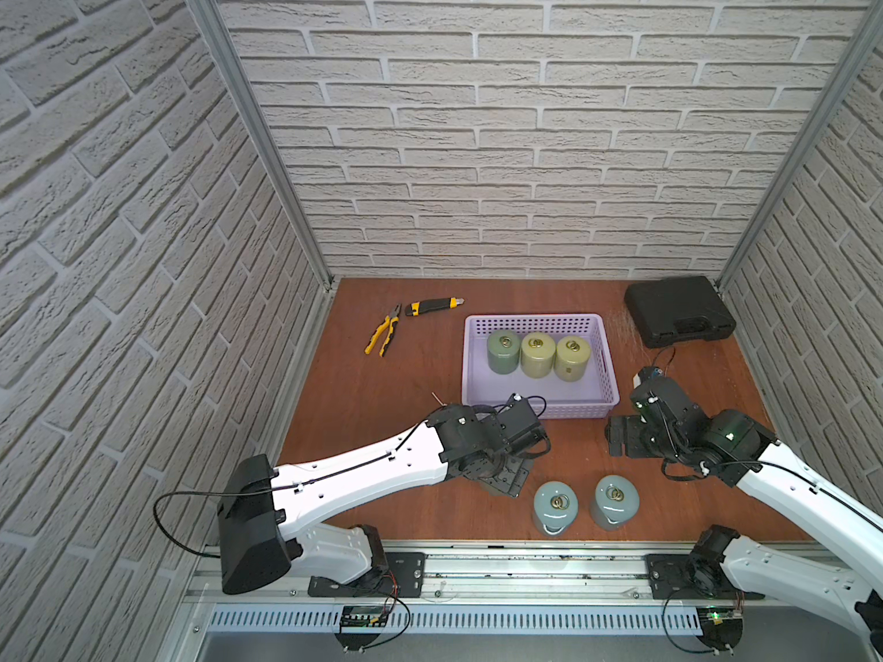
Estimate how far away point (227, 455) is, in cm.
84.2
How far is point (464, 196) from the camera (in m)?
1.06
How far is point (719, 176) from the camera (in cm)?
100.7
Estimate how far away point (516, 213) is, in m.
1.09
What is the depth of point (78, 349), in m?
0.53
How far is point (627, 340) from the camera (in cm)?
110.4
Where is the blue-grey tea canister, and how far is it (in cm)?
(557, 504), 74.6 cm
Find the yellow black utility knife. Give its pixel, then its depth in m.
(415, 309), 1.138 m
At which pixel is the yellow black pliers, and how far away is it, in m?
(392, 319), 1.117 m
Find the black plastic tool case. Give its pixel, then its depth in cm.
(664, 313), 107.3 cm
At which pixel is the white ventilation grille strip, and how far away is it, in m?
(319, 619), 0.715 m
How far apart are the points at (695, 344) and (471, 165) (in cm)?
72.7
